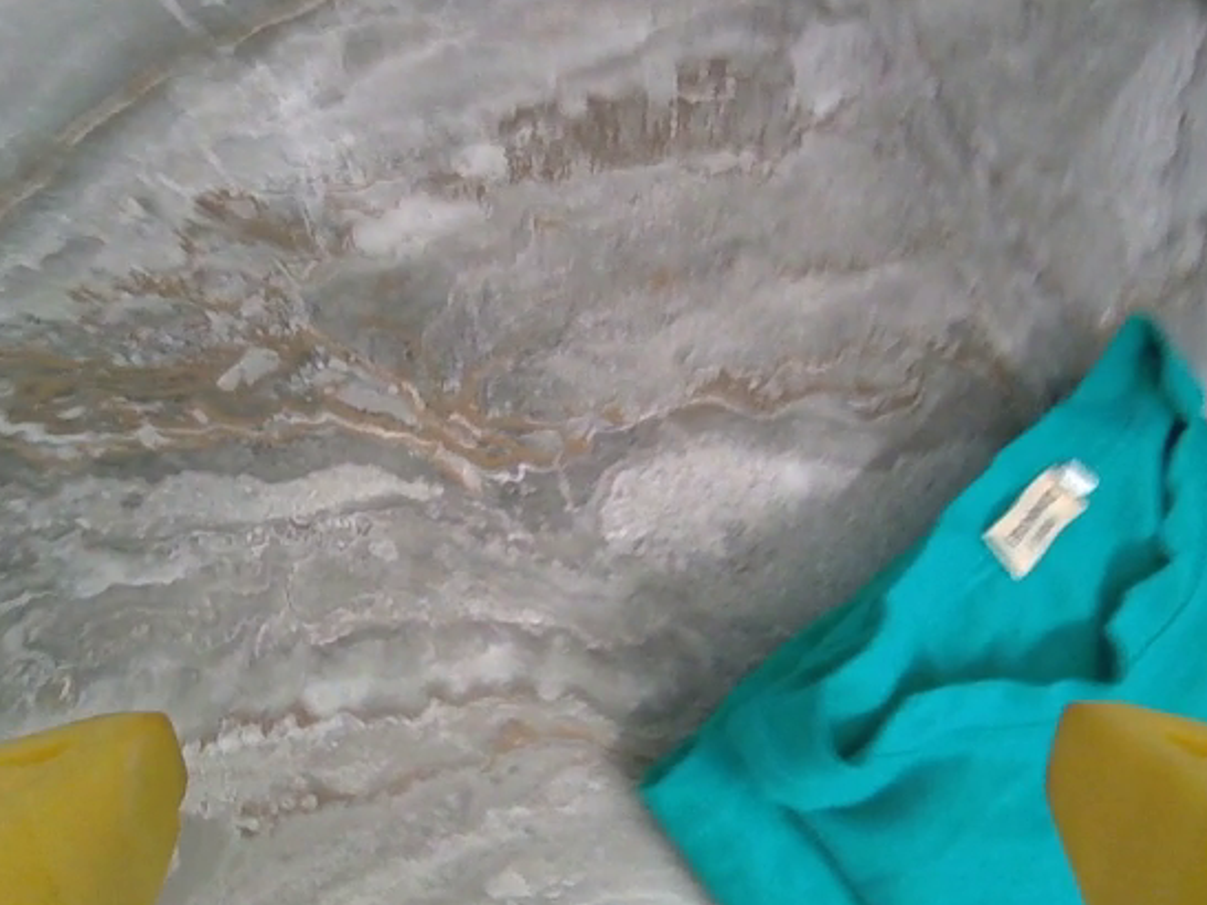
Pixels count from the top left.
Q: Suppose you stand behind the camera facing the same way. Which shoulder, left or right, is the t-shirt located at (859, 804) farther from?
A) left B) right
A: A)
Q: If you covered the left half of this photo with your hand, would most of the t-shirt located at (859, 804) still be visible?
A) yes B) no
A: A)
